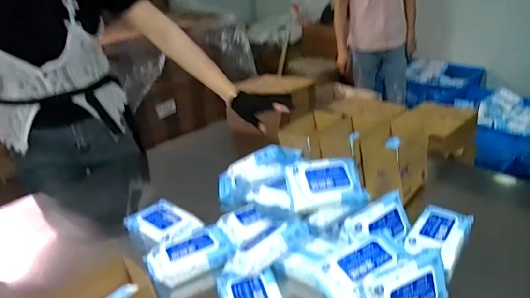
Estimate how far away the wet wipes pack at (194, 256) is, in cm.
81.4
